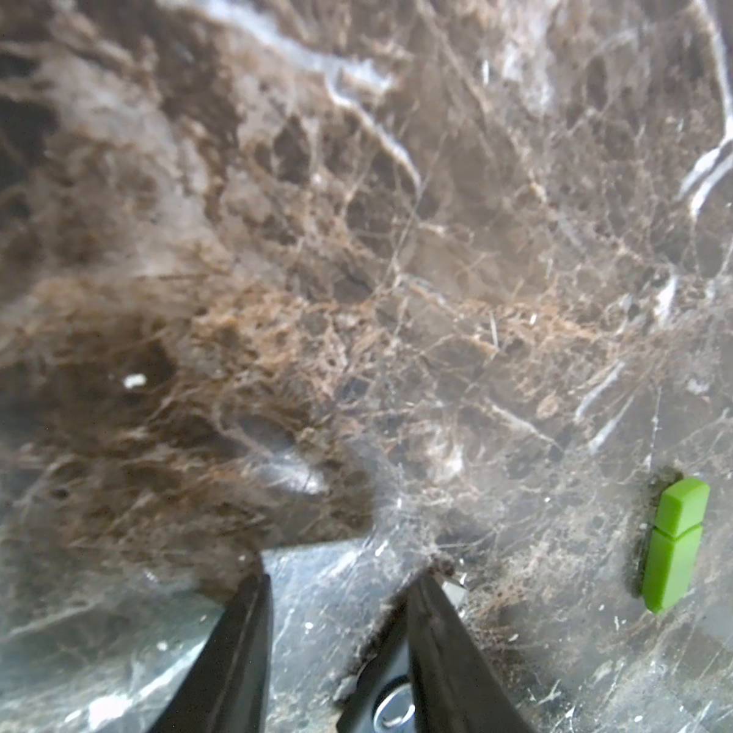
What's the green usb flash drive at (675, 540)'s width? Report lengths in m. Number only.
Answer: 0.021
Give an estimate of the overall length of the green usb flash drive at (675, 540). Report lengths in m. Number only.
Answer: 0.059
